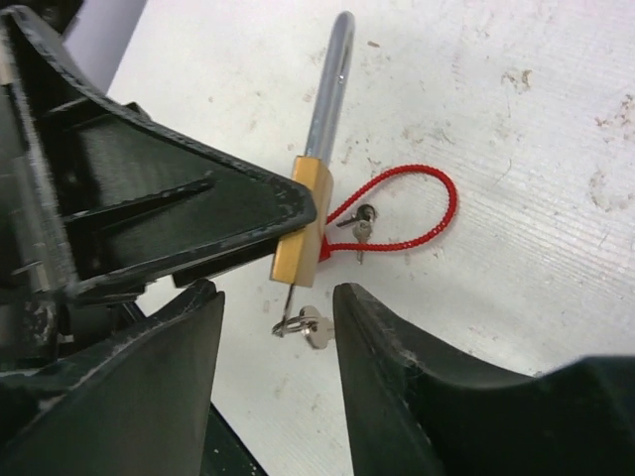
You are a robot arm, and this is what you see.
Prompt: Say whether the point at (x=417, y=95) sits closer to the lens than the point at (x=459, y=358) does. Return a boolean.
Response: False

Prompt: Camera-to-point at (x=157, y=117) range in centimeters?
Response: 51.8

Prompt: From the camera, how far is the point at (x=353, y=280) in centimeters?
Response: 33.7

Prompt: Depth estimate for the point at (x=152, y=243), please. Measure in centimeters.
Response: 14.1

